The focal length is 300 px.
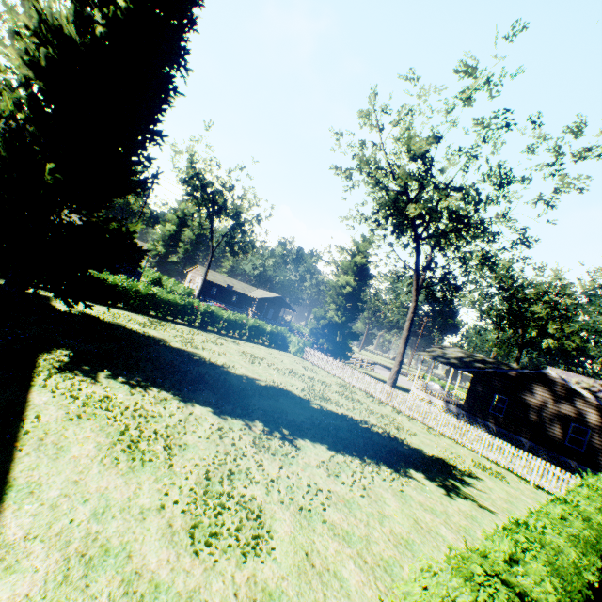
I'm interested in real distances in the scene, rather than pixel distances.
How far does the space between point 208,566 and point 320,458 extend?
5486 millimetres

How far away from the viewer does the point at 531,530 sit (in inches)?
218

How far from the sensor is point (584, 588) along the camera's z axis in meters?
4.48

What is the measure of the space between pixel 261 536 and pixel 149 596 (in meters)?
2.12

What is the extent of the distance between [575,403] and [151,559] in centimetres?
2834

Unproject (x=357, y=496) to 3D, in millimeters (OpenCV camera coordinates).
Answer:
(1535, 5263, 8117)

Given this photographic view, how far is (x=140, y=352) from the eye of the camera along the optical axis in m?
13.5

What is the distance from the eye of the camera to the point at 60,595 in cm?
351

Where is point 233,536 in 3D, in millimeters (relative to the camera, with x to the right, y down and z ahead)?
(-1177, 4125, 5270)

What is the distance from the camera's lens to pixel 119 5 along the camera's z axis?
1230 centimetres

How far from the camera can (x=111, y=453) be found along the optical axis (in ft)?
20.5

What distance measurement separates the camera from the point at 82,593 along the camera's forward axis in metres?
3.62

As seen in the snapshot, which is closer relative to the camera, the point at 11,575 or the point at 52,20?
the point at 11,575

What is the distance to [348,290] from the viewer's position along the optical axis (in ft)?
115

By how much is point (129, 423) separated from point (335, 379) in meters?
19.7

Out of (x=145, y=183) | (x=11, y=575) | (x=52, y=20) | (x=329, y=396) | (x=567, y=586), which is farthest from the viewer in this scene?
(x=329, y=396)

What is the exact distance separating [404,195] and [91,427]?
2278 centimetres

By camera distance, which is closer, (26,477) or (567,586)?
(567,586)

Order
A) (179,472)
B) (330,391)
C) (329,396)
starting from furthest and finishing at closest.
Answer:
(330,391) > (329,396) > (179,472)

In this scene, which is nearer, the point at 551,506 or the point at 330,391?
the point at 551,506

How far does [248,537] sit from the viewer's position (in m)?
5.29

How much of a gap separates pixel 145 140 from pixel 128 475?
14770 millimetres

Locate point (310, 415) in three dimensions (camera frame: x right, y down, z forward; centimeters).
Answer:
(44, 514, 1354)
